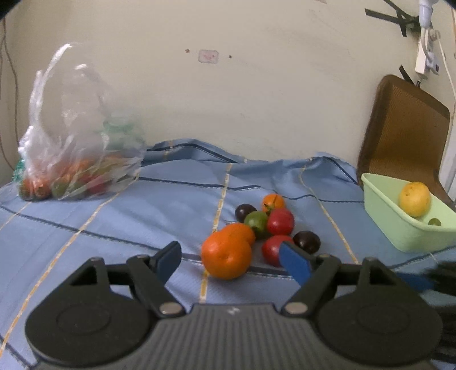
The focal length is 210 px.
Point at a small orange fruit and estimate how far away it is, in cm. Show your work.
Location: (225, 252)
Opposite edges: (201, 251), (251, 260)
Span in pixels = √((251 − 201)² + (260 − 251)²) = 51 px
Real span ≈ 4.0 cm
Distance from the camera = focal length × real span / span in pixels = 210 × 4.0 / 51 = 16.5 cm
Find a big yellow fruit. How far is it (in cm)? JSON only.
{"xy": [415, 194], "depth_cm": 26.1}
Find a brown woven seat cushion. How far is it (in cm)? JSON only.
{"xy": [409, 123], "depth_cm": 34.7}
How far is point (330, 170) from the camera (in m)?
0.414
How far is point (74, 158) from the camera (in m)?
0.240
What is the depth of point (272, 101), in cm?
36.0
